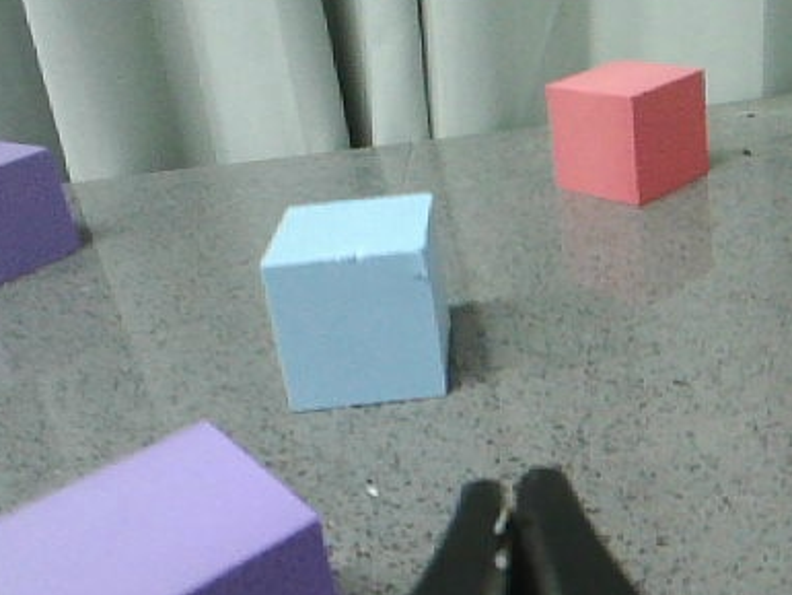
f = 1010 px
remaining stroke from fingertips to the pink cube seen at (628,122) - 41.5 cm
fingertip-to-pink cube seen at (628,122) lateral offset - 5.6 cm to the right
